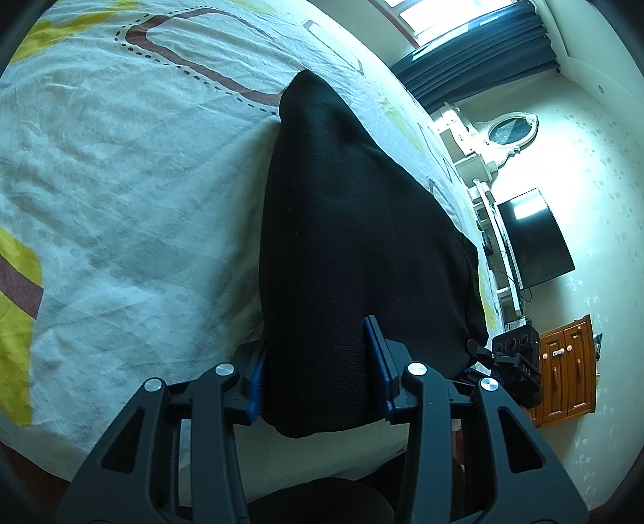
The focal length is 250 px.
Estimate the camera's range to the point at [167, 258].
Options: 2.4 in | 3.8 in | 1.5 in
3.8 in
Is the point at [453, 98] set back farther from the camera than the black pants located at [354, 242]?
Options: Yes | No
Yes
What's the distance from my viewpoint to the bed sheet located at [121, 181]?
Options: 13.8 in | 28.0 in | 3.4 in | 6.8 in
3.4 in
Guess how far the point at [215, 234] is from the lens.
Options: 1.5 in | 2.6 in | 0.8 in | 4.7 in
4.7 in
